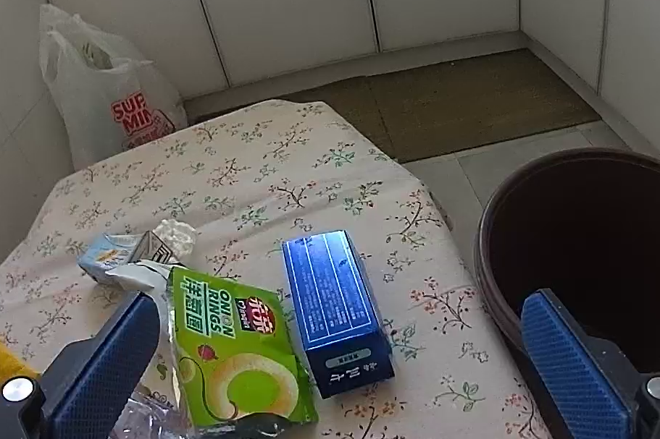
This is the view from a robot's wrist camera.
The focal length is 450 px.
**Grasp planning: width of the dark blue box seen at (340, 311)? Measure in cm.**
About 5.9 cm

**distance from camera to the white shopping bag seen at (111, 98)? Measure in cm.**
About 88.9 cm

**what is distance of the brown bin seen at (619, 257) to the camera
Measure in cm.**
About 45.1 cm

